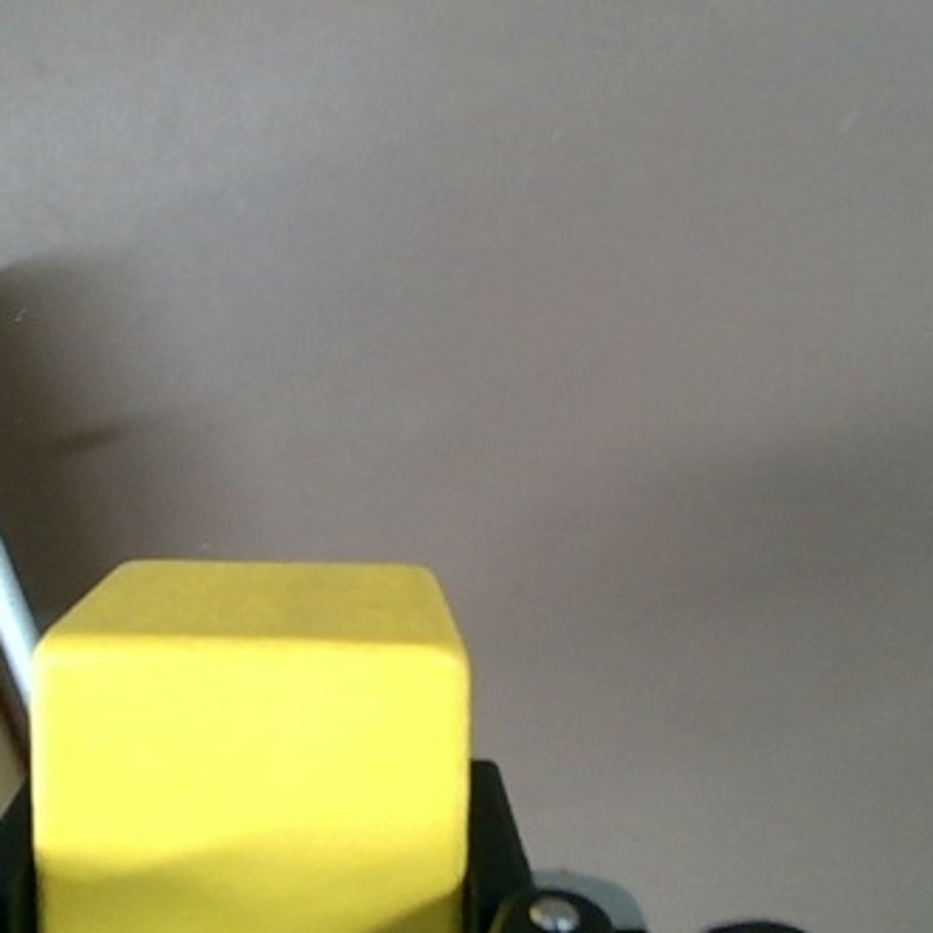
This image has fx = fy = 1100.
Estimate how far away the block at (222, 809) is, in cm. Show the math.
Actual size: about 5.1 cm
Edges: (34, 807), (465, 812)
Size in the image = sqrt((465 - 34)^2 + (812 - 807)^2) = 431 px
Depth = focal length * actual size / size in the image = 1100 * 5.1 / 431 = 13.0 cm
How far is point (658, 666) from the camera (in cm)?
55.4
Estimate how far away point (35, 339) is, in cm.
56.5
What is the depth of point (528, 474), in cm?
54.5
